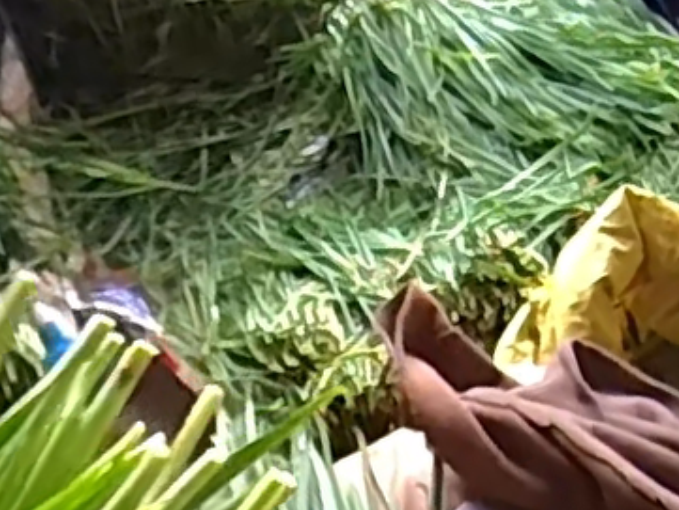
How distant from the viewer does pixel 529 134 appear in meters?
1.254

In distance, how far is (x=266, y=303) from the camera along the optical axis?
1173 millimetres

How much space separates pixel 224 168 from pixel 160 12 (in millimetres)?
263

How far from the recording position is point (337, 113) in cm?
147.4

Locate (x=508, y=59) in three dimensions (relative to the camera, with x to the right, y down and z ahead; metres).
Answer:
(0.205, -0.239, 1.301)

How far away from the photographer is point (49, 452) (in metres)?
0.384

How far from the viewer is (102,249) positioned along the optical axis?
141.5 cm

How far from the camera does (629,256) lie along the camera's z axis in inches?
33.41

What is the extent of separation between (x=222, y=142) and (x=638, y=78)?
1.834 feet

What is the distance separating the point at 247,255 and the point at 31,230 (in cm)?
21.9

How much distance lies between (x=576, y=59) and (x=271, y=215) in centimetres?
41.1

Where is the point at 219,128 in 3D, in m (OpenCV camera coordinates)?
(-0.147, -0.167, 1.509)

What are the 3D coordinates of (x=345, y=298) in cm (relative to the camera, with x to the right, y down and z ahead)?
(1.1, 4.5, 115.3)

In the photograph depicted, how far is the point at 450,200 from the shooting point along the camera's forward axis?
1.240 metres

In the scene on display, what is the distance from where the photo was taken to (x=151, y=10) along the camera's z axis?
5.227 feet

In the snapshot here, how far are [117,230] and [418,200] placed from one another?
37.7 centimetres

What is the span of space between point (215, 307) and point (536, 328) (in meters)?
0.480

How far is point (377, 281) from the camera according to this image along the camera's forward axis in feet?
3.795
